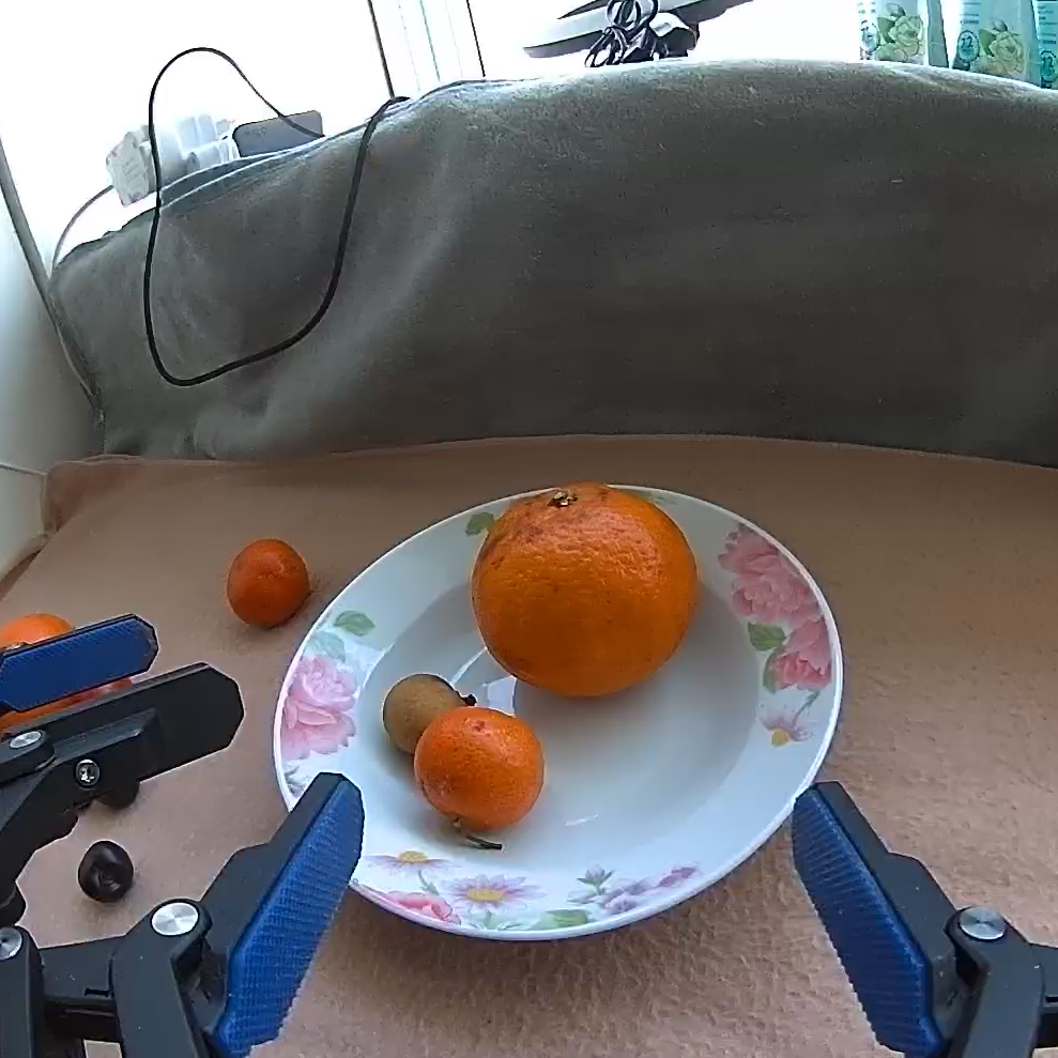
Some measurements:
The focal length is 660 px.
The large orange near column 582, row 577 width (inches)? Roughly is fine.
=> 3 in
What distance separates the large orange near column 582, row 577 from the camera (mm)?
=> 184 mm
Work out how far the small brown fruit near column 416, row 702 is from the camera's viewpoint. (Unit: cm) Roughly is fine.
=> 20 cm
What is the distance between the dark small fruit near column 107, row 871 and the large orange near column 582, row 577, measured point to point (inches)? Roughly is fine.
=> 8 in
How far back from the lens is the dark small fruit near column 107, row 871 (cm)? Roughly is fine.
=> 18 cm
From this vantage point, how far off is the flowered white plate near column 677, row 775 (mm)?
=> 186 mm
